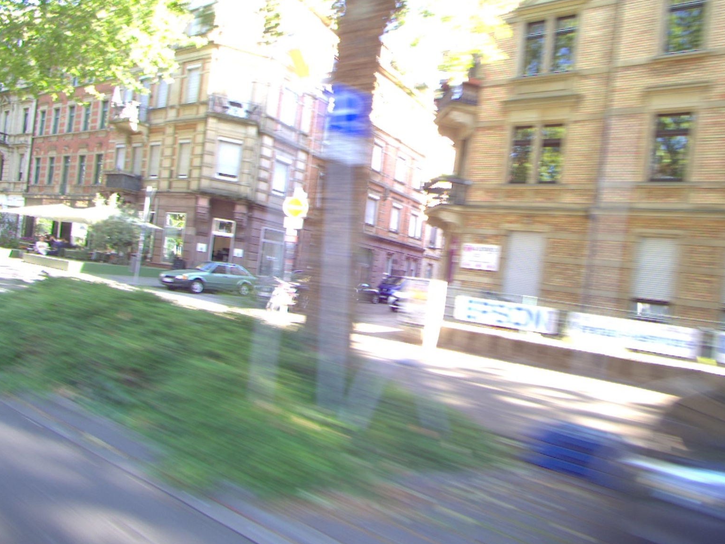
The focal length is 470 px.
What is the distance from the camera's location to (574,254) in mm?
14482

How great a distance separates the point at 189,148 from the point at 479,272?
60.6 feet

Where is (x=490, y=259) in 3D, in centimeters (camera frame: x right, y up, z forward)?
(453, 44, 1611)

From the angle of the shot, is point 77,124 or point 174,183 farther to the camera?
point 77,124

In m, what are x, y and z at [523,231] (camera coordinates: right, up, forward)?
(5.57, 1.32, 15.64)

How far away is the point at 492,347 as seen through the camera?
9.48 metres

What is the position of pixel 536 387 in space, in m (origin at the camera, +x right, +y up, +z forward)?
(2.75, -1.75, 7.10)

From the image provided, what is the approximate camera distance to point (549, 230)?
14964 mm

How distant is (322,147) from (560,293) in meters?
12.9

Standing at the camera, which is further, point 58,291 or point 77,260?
point 77,260

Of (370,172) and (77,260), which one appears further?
(77,260)

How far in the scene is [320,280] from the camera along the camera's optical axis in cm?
461

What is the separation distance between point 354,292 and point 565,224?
1221cm

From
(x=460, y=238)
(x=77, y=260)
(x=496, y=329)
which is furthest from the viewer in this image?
(x=77, y=260)

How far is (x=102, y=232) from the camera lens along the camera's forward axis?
73.1 feet

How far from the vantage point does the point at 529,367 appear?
874 centimetres

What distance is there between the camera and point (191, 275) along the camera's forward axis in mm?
18711

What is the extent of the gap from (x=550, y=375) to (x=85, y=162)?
34.9 m

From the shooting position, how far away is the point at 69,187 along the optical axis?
34.7 meters

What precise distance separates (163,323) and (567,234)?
510 inches

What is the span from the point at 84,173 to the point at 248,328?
111 feet

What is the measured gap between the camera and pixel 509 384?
7.03 m

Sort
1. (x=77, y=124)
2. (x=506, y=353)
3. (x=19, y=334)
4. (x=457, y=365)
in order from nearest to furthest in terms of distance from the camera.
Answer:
(x=19, y=334), (x=457, y=365), (x=506, y=353), (x=77, y=124)
